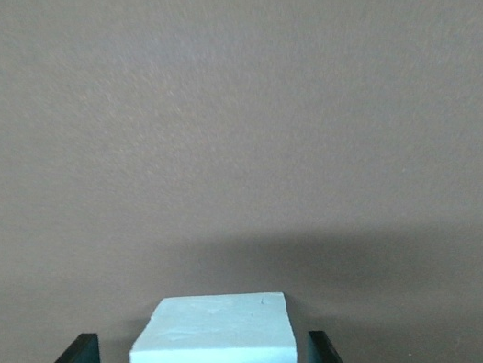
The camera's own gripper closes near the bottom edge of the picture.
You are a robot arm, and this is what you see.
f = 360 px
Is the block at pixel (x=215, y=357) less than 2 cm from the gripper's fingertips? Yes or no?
No.
